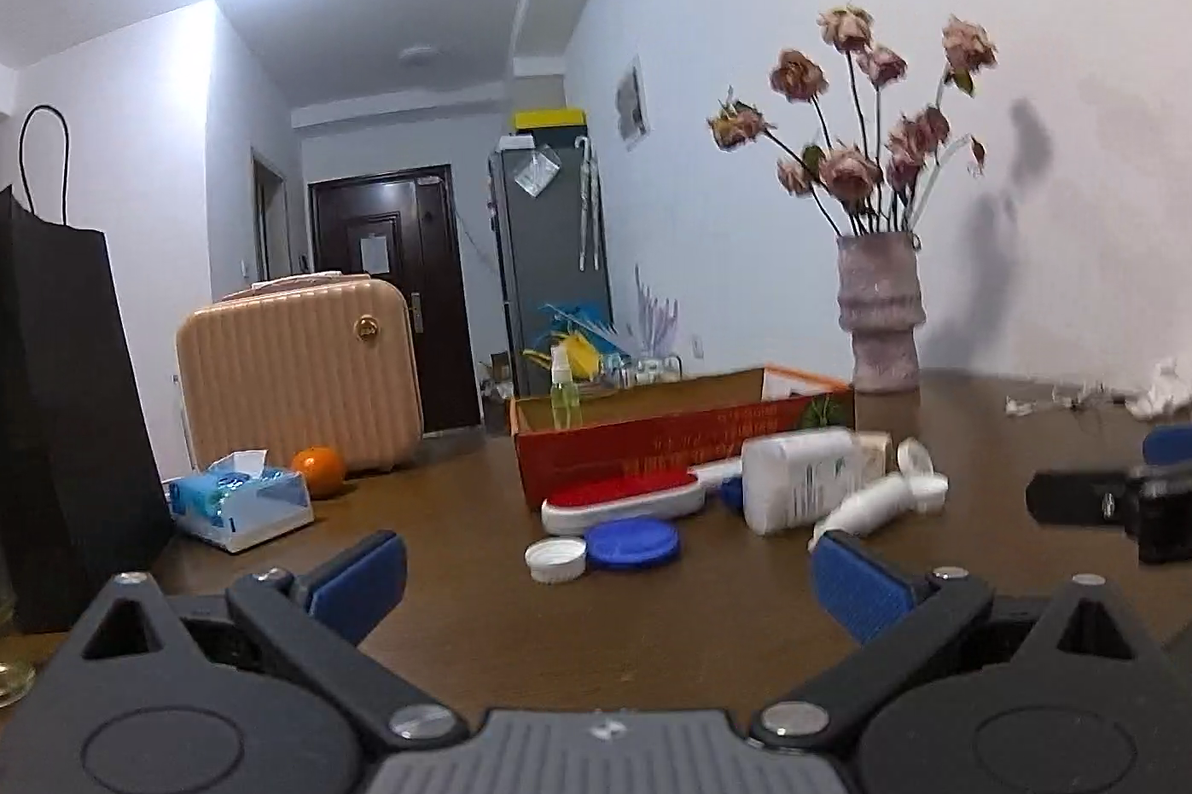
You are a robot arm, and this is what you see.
If I exchange the positions of the green spray bottle near (563, 390) and the white jar, which way does the green spray bottle near (563, 390) travel in this photo, right or left? Answer: right
Quick one: tapping the white squeeze tube to move it nearer the blue lid. left or right side, as seen in the image? Answer: right
Of the white jar and the green spray bottle near (563, 390), how many sit further right in the photo than the green spray bottle near (563, 390): one or none? Answer: one
If the blue lid drifted to the left in the image and the white squeeze tube didn't move, would the two get closer horizontally? Answer: no
If a photographer sorted just the green spray bottle near (563, 390) and the blue lid into near and far layers, would the green spray bottle near (563, 390) go in the background or the foreground? Answer: the background
